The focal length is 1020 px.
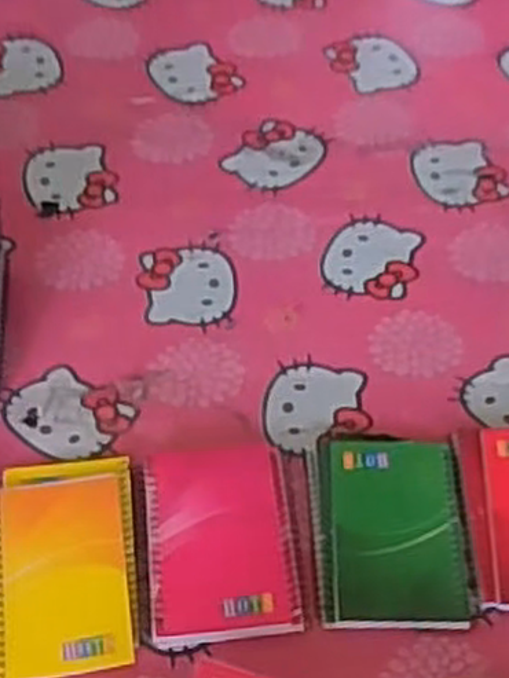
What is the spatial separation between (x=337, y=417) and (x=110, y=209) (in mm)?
276

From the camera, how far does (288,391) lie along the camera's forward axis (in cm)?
72.4

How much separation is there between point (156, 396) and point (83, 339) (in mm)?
79

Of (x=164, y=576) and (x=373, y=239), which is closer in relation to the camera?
(x=164, y=576)

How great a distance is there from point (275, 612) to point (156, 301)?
27.7cm

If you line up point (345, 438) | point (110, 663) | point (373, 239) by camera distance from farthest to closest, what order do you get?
point (373, 239) > point (345, 438) > point (110, 663)

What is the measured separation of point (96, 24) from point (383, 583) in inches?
25.30

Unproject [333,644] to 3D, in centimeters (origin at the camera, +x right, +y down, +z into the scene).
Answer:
(4.7, 18.3, 59.7)

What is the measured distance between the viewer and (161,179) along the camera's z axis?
2.872ft

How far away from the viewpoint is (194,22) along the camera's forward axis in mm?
1019

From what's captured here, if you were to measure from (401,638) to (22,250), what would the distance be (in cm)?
42.7

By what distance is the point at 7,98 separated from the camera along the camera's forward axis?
0.950 meters

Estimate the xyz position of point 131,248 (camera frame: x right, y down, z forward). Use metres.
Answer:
(-0.096, -0.070, 0.822)

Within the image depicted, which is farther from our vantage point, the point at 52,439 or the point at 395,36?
the point at 395,36

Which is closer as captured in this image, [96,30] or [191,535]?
[191,535]

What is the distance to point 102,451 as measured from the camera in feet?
2.269

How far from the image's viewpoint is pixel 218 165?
34.85 inches

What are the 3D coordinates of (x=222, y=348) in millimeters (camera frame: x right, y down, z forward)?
(-23, 8, 752)

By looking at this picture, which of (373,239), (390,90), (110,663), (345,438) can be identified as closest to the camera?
(110,663)

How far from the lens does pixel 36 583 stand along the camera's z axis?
23.97 inches

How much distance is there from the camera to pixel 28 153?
2.945 feet

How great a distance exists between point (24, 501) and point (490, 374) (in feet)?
1.103

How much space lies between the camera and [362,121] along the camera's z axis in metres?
0.918
